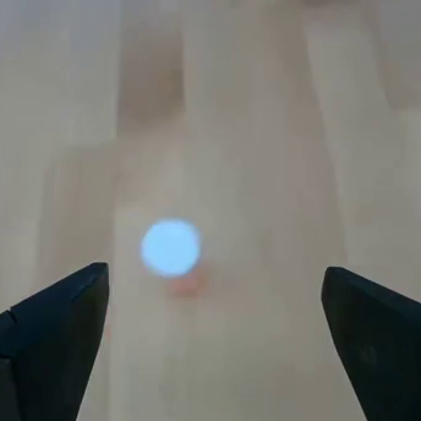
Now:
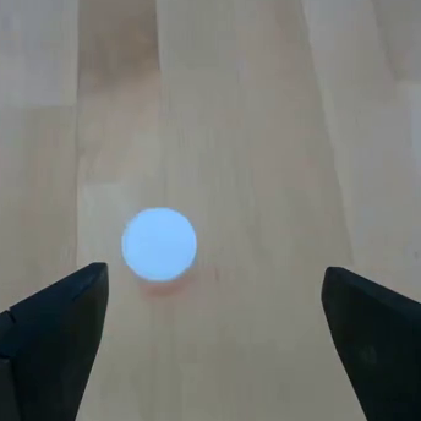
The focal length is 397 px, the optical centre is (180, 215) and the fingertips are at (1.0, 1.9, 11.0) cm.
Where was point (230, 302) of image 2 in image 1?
[238, 307]
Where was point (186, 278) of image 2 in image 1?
[200, 285]
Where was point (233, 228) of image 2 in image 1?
[241, 242]
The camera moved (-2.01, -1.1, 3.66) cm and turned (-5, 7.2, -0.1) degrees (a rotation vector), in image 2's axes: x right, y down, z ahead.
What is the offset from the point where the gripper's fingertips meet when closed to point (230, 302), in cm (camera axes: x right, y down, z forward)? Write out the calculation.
Same point in image 1: (238, 307)
Lens distortion: small
Corrected for the turn = (238, 307) rotated by (5, -7.2, 0.1) degrees = (187, 270)
Shift in x = 187 - 230 = -43 px
Pixels from centre = 187 - 180 = 7 px
Depth = (focal length * move right - pixels from centre * move ahead) / shift = (397 * (-2.01) - 7 * 3.66) / (-43) = (-797.97 - 25.62) / (-43) = -823.59 / (-43) = 19.2 cm
Right of the camera = (x - centre x) * depth / focal length = (230 - 180) * 19.2 / 397 = 2.4 cm
Down from the camera = (y - centre y) * depth / focal length = (302 - 215) * 19.2 / 397 = 4.2 cm
Offset = (right, down, depth) - fingertips = (2.4, 4.2, 19.2) - (1.0, 1.9, 11.0) = (1.4, 2.3, 8.2) cm
Is that point where the fingertips would close? no
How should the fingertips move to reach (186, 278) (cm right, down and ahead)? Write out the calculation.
Same point in image 1: (200, 285)
Lens distortion: small
Corrected for the turn = (200, 285) rotated by (5, -7.2, 0.1) degrees = (150, 250)
Shift in x = 150 - 186 = -36 px
Pixels from centre = 150 - 180 = -30 px
Depth = (focal length * move right - pixels from centre * move ahead) / shift = (397 * (-2.01) - (-30) * 3.66) / (-36) = (-797.97 - (-109.8)) / (-36) = -688.17 / (-36) = 19.1 cm
Right of the camera = (x - centre x) * depth / focal length = (186 - 180) * 19.1 / 397 = 0.3 cm
Down from the camera = (y - centre y) * depth / focal length = (278 - 215) * 19.1 / 397 = 3.0 cm
Offset = (right, down, depth) - fingertips = (0.3, 3.0, 19.1) - (1.0, 1.9, 11.0) = (-0.7, 1.1, 8.1) cm
Is that point where the fingertips would close? no
